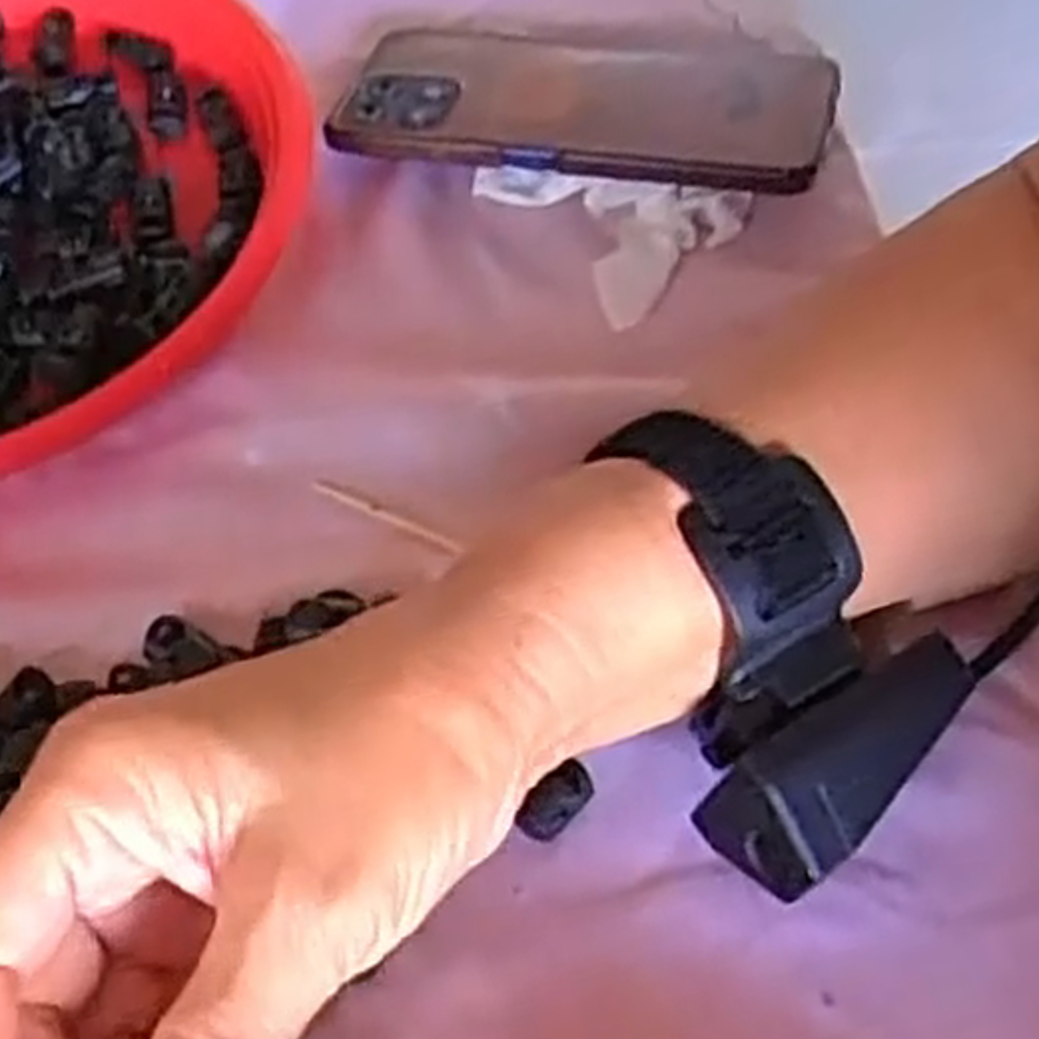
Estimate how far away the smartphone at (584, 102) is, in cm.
49.8
